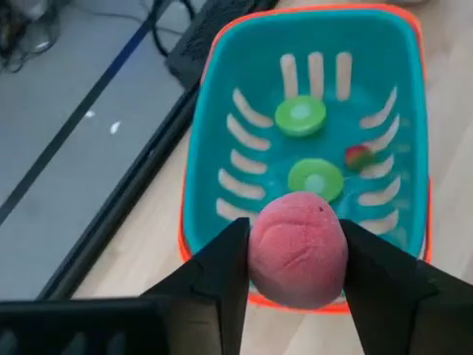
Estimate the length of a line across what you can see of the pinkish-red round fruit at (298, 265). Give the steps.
Actual size ≈ 3.4 cm
Edge pixels: (298, 191), (298, 308)
Apparent size = 308 − 191 = 117 px
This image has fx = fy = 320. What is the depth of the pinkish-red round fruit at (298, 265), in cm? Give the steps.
Depth = focal length × actual size ÷ apparent size = 320 × 3.4 ÷ 117 = 9.3 cm
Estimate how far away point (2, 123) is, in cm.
162.1
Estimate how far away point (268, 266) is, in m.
0.087
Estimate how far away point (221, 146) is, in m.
0.271
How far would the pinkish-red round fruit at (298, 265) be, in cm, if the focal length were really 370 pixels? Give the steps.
Depth = focal length × actual size ÷ apparent size = 370 × 3.4 ÷ 117 = 10.8 cm
